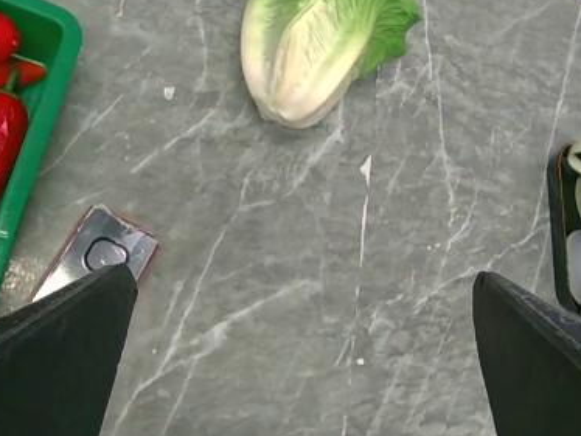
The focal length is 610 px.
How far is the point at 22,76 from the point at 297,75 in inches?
7.13

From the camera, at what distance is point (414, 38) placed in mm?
574

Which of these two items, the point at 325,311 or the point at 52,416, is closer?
the point at 52,416

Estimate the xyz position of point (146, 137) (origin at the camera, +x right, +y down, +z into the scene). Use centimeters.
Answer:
(-10.4, -5.9, 44.8)

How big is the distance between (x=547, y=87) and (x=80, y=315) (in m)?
0.633

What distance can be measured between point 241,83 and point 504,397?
404 millimetres

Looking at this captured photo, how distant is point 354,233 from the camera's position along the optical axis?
509 millimetres

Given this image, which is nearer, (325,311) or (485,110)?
(325,311)

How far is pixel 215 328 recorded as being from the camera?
1.459ft

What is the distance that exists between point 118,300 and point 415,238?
16.44 inches

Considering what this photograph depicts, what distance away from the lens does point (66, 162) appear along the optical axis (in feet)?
1.384

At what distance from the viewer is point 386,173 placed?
1.748 ft

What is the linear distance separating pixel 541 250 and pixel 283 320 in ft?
0.952

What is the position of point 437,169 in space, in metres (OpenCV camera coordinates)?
(0.136, -0.045, 0.558)

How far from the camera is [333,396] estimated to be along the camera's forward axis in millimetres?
474

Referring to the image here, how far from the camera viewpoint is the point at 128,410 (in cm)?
41.0

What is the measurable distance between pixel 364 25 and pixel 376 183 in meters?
0.142

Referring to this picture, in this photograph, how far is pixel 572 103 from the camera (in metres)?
0.657

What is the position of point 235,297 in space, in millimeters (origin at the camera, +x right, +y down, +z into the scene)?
(-40, 59, 455)

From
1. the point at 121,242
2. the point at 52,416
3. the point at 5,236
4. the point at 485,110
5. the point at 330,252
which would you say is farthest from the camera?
the point at 485,110

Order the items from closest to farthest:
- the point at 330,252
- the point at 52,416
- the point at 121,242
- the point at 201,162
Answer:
the point at 52,416 → the point at 121,242 → the point at 201,162 → the point at 330,252

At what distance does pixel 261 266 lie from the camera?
46.8 centimetres

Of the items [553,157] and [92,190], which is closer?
[92,190]
